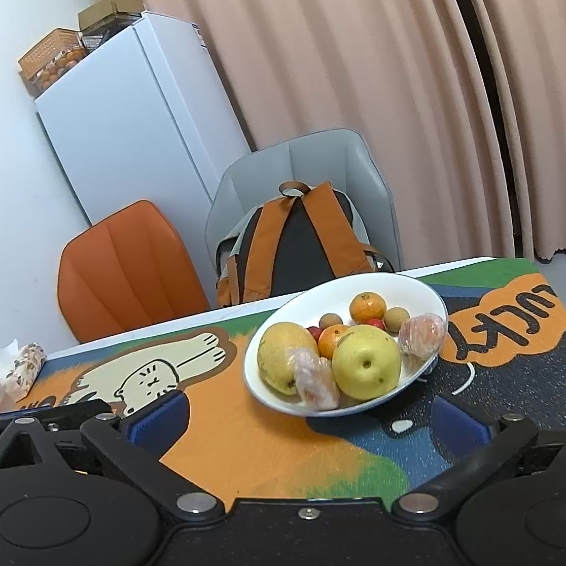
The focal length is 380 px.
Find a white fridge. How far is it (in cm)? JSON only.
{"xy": [135, 114], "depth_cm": 96.2}
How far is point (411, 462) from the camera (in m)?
0.262
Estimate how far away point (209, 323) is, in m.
0.561
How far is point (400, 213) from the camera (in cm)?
148.9
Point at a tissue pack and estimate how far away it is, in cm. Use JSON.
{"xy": [24, 363], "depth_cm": 61.2}
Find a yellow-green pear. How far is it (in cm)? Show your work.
Pixel: (365, 369)
Endpoints: (356, 326), (376, 397)
Size in pixels = √((376 − 356)² + (397 − 326)²) = 74 px
Physical size ≈ 5.9 cm
Depth = focal length × physical size / size in pixels = 380 × 5.9 / 74 = 30.3 cm
